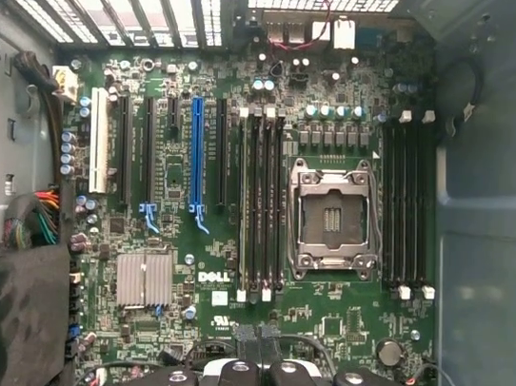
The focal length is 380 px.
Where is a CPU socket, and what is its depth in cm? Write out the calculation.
Position in the image: (328, 202)
Edges: (331, 170), (332, 269)
Span in the image = √((332 − 331)² + (269 − 170)²) = 99 px
Physical span ≈ 8.4 cm
Distance = focal length × physical span ÷ span in the image = 380 × 8.4 ÷ 99 = 32.2 cm
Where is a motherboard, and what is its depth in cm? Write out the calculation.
Position in the image: (254, 184)
Edges: (75, 207), (430, 207)
Span in the image = 430 − 75 = 355 px
Physical span ≈ 30.2 cm
Distance = focal length × physical span ÷ span in the image = 380 × 30.2 ÷ 355 = 32.3 cm
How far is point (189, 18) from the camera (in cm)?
27.0
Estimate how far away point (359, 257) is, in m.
0.32
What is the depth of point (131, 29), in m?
0.29
